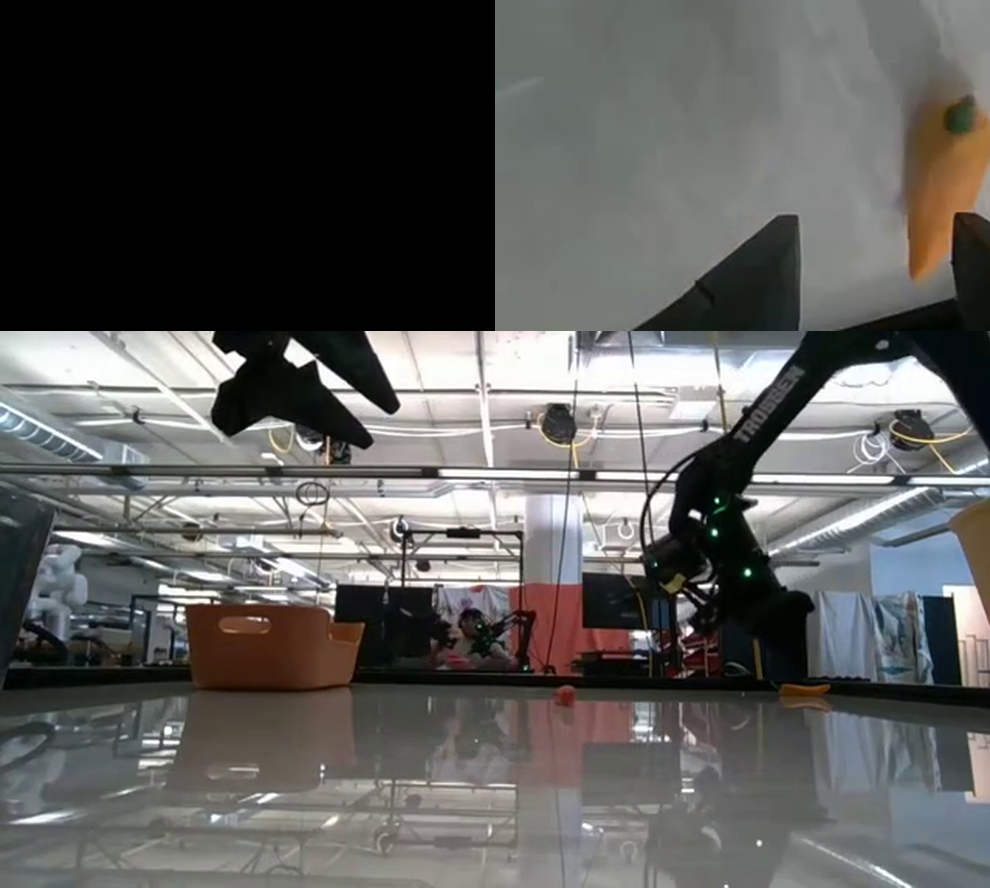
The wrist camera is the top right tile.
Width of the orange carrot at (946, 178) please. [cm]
2 centimetres or so.
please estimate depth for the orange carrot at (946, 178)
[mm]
The orange carrot at (946, 178) sits about 139 millimetres away.
